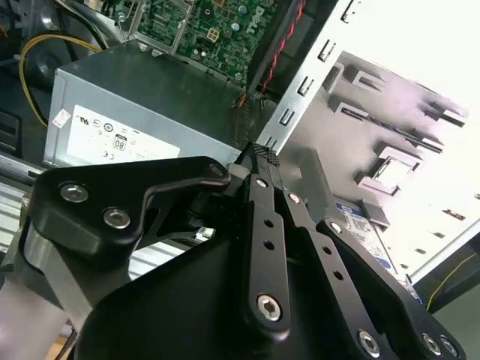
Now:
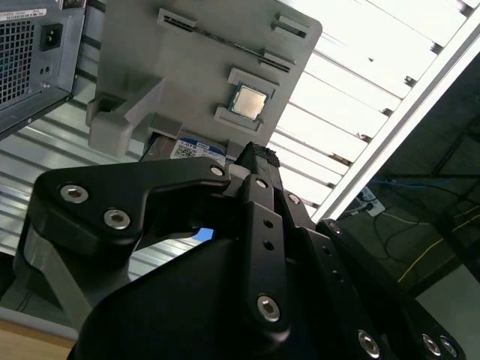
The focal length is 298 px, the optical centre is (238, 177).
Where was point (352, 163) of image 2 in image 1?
[464, 218]
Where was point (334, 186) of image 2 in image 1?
[442, 236]
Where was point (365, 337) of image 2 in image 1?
on the gripper
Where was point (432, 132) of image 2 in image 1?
hidden
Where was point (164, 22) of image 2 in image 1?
[340, 111]
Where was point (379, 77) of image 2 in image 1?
out of view
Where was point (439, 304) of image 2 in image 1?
[466, 315]
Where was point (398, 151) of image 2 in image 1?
hidden
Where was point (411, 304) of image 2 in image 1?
on the gripper
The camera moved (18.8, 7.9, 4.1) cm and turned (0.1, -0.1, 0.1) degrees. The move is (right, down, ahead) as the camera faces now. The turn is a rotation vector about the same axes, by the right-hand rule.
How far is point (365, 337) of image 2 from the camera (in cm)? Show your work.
Same point in image 1: it moves with the camera, so can't triangulate
Estimated depth ≈ 6.8 cm
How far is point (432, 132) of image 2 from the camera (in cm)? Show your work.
Same point in image 1: hidden, so can't triangulate
Estimated depth ≈ 123.2 cm
